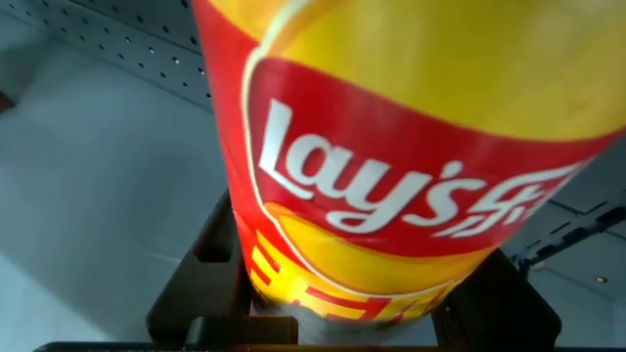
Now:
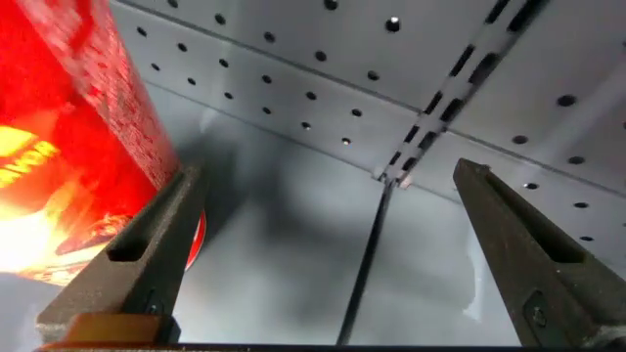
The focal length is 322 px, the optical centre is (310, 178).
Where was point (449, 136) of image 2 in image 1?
[605, 236]
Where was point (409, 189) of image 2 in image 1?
[543, 272]
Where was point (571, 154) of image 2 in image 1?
out of view
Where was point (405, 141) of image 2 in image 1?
[551, 233]
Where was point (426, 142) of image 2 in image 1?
[575, 236]
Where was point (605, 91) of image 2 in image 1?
out of view
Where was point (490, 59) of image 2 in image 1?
out of view
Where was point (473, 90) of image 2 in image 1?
out of view
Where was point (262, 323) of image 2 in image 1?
out of view
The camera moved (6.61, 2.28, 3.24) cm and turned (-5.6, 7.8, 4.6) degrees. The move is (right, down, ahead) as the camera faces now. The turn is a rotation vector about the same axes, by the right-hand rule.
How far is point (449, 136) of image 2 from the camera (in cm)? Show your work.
Match in image 1: (605, 236)
Lens distortion: small
With the camera's turn undone = (605, 236) rotated by (5.6, -7.8, -4.6) degrees = (533, 180)
Parallax in x = 533 - 449 = 84 px
Pixels from centre = 533 - 310 = 223 px
Depth = (focal length · move right - pixels from centre · move ahead) / parallax = (322 · 6.61 - 223 · 3.24) / 84 = (2128.42 - 722.52) / 84 = 1405.9 / 84 = 16.7 cm
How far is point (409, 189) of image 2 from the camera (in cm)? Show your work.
Match in image 1: (543, 272)
Lens distortion: small
With the camera's turn undone = (543, 272) rotated by (5.6, -7.8, -4.6) degrees = (483, 217)
Parallax in x = 483 - 409 = 74 px
Pixels from centre = 483 - 310 = 173 px
Depth = (focal length · move right - pixels from centre · move ahead) / parallax = (322 · 6.61 - 173 · 3.24) / 74 = (2128.42 - 560.52) / 74 = 1567.9 / 74 = 21.2 cm
